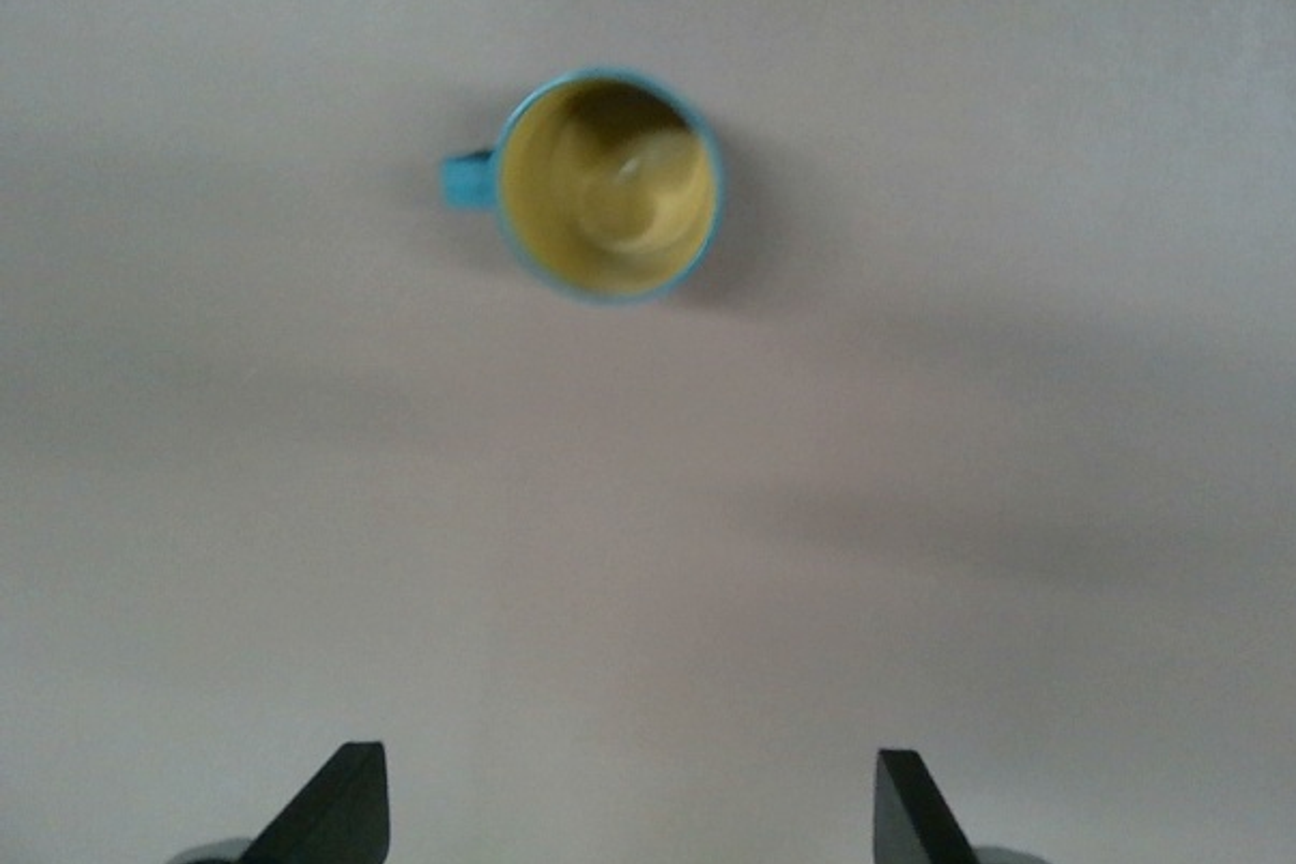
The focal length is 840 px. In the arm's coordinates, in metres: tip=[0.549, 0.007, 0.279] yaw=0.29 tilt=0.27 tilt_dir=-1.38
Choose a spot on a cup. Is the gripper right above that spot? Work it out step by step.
Cup: at (605, 179)
Where the gripper would land: (679, 375)
Offset right in the image ≈ -0.033 m
Offset up in the image ≈ 0.095 m
Image right, in the arm's axes = (cos(yaw), sin(yaw)) = (cos(0.29), sin(0.29)) = (0.958, 0.286)
Image up, in the arm's axes = (-sin(yaw), cos(yaw)) = (-0.286, 0.958)
Move = offset right × image right + offset up × image up = -0.033 × (0.958, 0.286) + 0.095 × (-0.286, 0.958) = (-0.059, 0.082) m
Goal = tip + move = (0.549, 0.007) + (-0.059, 0.082) = (0.490, 0.089) m
Distance to move = √((-0.059)² + 0.082²) = 0.101 m
Lined up (within 0.02 m)? 0.101 ≥ 0.02, so no
